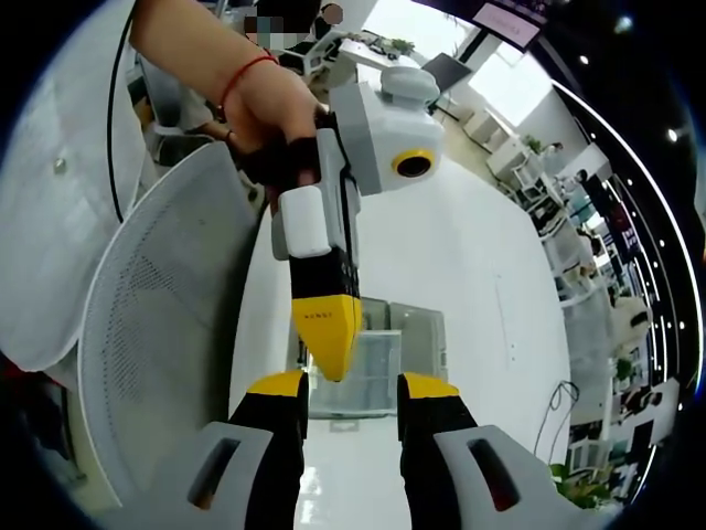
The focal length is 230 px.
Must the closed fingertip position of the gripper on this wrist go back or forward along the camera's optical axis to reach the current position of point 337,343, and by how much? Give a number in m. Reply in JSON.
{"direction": "back", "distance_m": 0.020}

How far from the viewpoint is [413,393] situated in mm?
87

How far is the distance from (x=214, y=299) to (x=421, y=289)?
343 mm

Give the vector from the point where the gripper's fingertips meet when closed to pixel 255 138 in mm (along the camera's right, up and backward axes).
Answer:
(-70, 149, -3)

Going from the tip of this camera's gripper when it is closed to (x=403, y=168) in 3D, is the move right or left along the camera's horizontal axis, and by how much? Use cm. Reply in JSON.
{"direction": "right", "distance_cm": 2.7}

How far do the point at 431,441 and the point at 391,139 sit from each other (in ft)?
0.444

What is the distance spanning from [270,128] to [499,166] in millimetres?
3955

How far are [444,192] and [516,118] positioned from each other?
523.7 cm

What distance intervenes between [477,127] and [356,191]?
4.749m

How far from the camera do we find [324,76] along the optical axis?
2.216 metres

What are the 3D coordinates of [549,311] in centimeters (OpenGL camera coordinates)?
(75.3, -16.1, -65.5)

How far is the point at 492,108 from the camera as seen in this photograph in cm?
335.6

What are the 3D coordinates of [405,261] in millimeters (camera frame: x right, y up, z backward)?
(96, 17, -431)

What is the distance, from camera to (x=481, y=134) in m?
3.456

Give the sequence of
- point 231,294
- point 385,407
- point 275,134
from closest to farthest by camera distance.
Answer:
1. point 275,134
2. point 385,407
3. point 231,294

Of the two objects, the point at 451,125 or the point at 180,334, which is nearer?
the point at 180,334

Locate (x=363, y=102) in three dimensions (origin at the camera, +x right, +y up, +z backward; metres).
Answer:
(0.005, 0.092, -0.104)

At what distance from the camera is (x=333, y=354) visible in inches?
4.24

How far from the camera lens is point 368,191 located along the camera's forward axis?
0.163 m

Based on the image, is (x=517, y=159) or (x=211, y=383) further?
(x=517, y=159)

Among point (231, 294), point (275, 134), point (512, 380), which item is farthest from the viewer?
point (512, 380)

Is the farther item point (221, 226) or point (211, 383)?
point (221, 226)

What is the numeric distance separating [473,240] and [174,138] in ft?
3.557

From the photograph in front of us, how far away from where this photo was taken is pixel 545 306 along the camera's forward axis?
0.649 meters

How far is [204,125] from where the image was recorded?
536 mm

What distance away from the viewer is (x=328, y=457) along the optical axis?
23.3 cm

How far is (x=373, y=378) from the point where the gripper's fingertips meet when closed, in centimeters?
19.7
